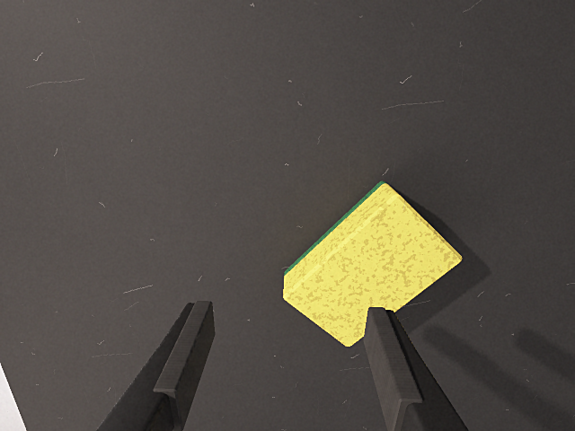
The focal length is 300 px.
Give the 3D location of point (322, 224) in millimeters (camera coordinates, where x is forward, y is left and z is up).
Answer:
(231, -26, -7)

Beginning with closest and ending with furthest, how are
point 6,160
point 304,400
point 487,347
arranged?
point 6,160 < point 487,347 < point 304,400

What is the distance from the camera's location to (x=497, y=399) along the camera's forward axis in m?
0.297

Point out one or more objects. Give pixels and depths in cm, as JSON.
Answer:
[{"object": "sponge", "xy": [367, 264], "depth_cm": 20.4}]

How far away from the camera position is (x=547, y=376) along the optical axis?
0.285 metres

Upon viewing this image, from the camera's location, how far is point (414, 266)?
20.4cm

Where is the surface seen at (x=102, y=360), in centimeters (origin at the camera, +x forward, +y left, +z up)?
(28.6, 17.4, -13.7)

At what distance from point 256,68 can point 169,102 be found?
6.2cm

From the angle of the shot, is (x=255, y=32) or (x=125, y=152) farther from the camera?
(x=125, y=152)

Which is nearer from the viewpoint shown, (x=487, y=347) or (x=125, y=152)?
(x=125, y=152)

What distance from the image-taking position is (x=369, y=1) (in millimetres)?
178

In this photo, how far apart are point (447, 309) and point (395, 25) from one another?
22.1 cm

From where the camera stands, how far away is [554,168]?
213mm

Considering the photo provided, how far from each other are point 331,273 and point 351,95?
11.9cm

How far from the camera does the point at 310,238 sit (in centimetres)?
23.6

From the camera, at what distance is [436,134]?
20.6 centimetres

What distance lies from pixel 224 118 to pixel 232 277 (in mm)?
125

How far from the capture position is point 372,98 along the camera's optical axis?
0.198 meters
